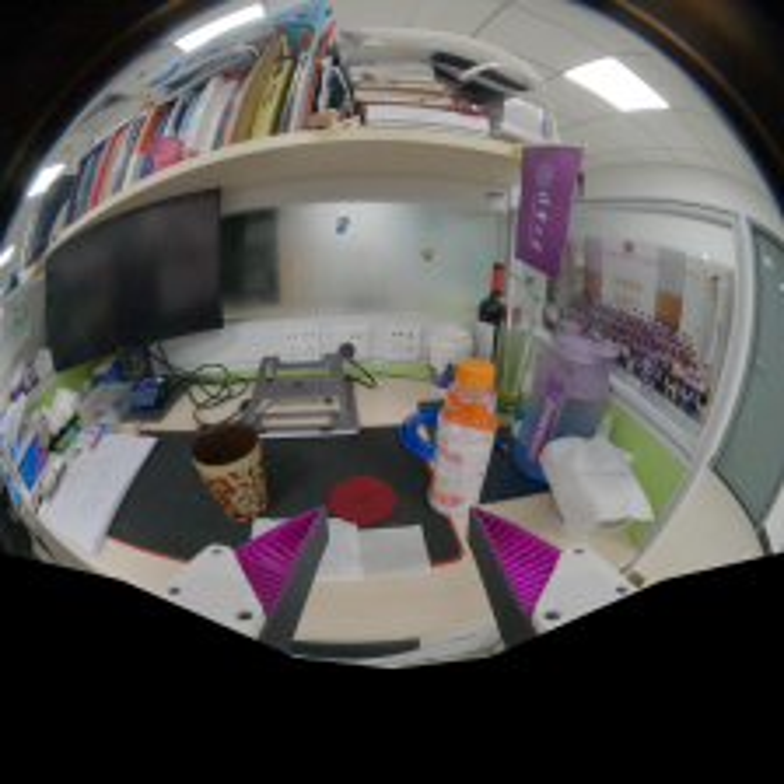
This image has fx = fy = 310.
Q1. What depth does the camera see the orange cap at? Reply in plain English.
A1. About 27.2 cm.

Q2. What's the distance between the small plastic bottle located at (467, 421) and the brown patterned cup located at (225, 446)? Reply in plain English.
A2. About 29.2 cm apart.

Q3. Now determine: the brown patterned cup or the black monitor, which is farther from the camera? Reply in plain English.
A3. That's the black monitor.

